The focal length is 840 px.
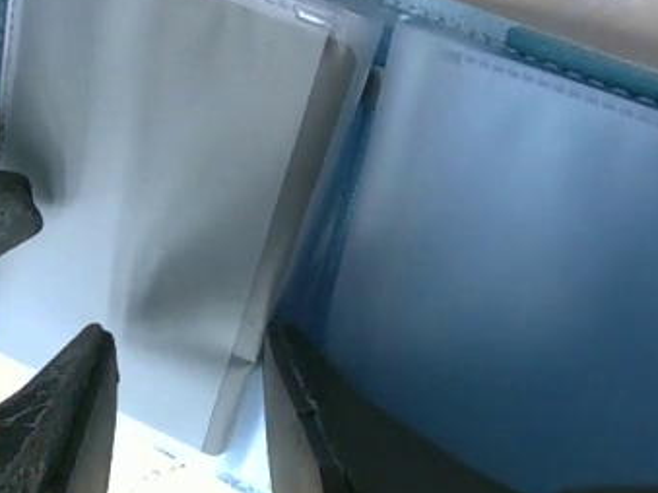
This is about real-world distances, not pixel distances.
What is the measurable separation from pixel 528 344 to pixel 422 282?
1.7 cm

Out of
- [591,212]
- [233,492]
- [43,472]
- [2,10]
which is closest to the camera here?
[43,472]

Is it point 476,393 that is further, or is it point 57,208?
point 57,208

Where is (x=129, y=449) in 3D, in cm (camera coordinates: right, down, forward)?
(-4.5, 4.5, 18.3)

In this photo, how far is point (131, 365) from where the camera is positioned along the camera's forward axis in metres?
0.158

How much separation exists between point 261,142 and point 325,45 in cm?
1.8

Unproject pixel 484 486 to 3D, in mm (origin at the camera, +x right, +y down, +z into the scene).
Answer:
(14, 22, 82)

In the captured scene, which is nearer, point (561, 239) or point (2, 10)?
point (561, 239)

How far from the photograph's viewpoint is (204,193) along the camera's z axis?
0.447ft

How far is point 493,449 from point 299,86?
6.1 cm

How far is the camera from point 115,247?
5.80 inches

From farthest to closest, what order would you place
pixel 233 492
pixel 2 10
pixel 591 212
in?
1. pixel 233 492
2. pixel 2 10
3. pixel 591 212

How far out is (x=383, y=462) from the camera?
0.087 m

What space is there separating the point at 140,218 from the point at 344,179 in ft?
0.124

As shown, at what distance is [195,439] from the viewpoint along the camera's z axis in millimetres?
158

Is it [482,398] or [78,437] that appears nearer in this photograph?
[78,437]

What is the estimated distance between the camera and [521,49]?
0.387ft

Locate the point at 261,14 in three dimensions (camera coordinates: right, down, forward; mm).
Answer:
(-10, -34, 122)

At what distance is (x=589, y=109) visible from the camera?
0.109 meters

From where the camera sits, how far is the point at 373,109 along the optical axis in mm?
123

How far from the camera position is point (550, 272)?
0.383 feet

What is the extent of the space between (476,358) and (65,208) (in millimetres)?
76

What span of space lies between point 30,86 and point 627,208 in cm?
9.7
